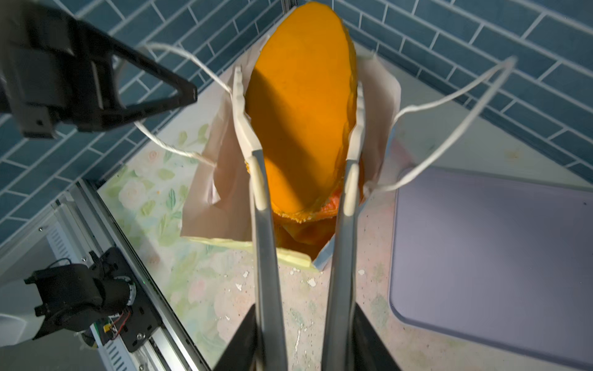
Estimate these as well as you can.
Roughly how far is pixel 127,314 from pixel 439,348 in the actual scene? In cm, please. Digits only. 57.4
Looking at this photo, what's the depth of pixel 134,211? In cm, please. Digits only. 48.8
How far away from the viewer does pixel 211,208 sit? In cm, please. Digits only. 19.8
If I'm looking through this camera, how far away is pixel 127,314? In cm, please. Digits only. 40.9
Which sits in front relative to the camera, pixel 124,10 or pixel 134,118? pixel 134,118
